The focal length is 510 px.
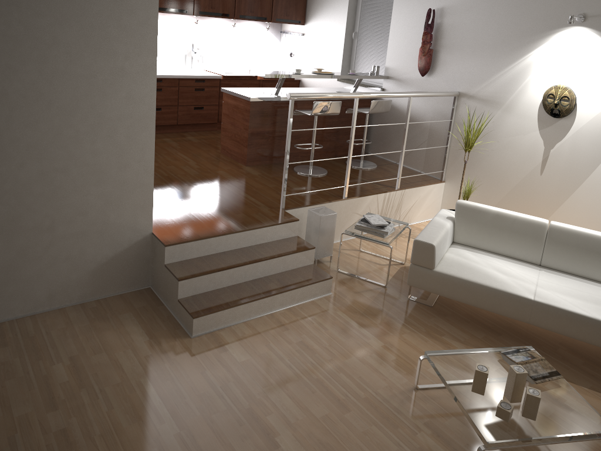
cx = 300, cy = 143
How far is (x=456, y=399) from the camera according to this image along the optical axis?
8.92 feet

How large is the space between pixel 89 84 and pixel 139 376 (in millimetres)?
1839

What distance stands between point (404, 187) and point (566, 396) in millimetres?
2959

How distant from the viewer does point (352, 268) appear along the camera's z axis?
4.60 m

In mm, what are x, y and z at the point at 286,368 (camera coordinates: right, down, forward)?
(-86, 1404, 3205)

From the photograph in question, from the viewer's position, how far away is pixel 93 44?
332 cm

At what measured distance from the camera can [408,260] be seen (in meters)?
4.87

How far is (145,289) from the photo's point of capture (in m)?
3.95

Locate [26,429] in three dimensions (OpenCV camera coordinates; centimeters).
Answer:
(-137, 143, 257)

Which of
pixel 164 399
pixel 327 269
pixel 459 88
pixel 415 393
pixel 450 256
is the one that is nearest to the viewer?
pixel 164 399

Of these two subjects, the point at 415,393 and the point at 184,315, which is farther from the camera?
the point at 184,315

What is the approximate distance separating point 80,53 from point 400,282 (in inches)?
122

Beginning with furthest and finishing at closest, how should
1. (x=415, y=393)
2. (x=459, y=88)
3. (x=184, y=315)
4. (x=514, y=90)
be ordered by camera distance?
(x=459, y=88) → (x=514, y=90) → (x=184, y=315) → (x=415, y=393)

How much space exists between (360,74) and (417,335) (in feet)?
11.5

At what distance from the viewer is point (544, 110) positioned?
196 inches

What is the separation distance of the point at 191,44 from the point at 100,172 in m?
4.08

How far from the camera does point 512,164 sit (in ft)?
17.3

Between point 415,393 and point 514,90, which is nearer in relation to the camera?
point 415,393

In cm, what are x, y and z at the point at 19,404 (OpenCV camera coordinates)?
(-149, 138, 273)

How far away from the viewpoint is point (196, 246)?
3.86 metres

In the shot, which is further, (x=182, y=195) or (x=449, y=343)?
(x=182, y=195)

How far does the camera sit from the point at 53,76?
127 inches

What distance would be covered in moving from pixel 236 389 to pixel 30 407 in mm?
1092
